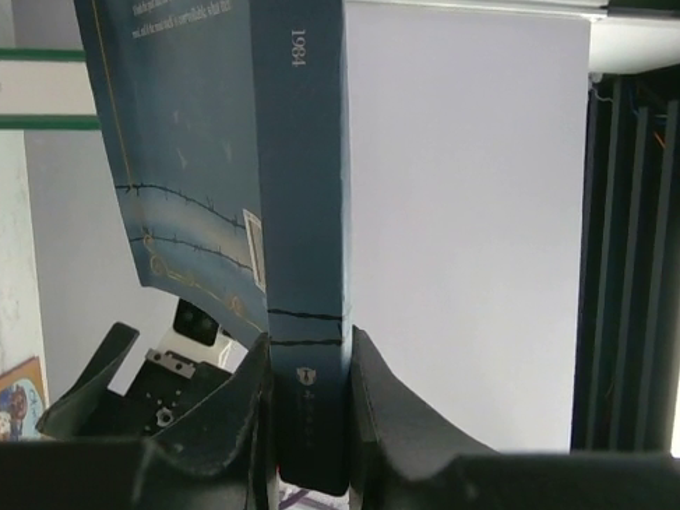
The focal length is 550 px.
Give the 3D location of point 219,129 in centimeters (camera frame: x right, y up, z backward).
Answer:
(-3.2, 3.3, -14.3)

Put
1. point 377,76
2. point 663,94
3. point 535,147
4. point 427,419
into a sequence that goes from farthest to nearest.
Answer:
point 663,94, point 535,147, point 377,76, point 427,419

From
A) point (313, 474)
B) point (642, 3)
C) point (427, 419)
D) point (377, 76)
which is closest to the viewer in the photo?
point (427, 419)

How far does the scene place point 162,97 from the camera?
6.34 inches

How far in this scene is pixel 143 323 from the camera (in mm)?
853

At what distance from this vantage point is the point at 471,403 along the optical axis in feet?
3.36

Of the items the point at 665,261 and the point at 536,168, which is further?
the point at 665,261

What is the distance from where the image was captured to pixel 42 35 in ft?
2.51

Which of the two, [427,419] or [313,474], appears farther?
[313,474]

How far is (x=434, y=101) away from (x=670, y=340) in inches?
75.69

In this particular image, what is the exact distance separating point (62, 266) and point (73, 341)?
0.393 feet

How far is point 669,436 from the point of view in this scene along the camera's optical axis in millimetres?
2345

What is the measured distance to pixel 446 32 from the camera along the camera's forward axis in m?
0.91

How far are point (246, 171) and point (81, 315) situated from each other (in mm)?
790

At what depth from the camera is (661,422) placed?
2.36m

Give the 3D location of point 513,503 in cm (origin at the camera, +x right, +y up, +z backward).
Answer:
(1.0, -1.4, -3.1)

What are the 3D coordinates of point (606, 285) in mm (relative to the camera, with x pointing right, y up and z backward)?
(1231, -143, -2553)

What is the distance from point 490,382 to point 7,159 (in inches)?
33.90

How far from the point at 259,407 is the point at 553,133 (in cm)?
101.0

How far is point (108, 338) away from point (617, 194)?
8.242 ft

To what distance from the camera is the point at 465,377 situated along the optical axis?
1014 millimetres

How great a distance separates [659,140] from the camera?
2266mm
